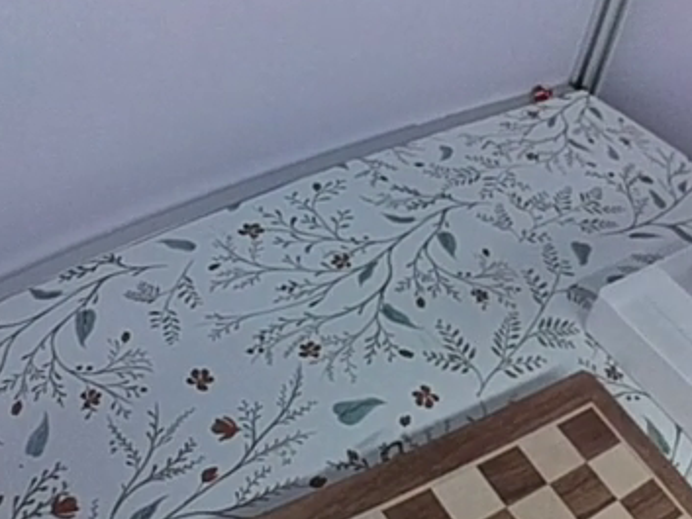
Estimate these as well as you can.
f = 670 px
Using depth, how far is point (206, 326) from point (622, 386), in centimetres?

Roughly 28.9 cm in a straight line.

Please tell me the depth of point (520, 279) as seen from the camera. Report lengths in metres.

0.505 m.

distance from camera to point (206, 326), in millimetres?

About 439 mm.

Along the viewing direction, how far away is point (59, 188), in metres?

That's 0.468 m.

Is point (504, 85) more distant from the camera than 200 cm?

no

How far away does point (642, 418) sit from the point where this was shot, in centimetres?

Maybe 41.4 cm.

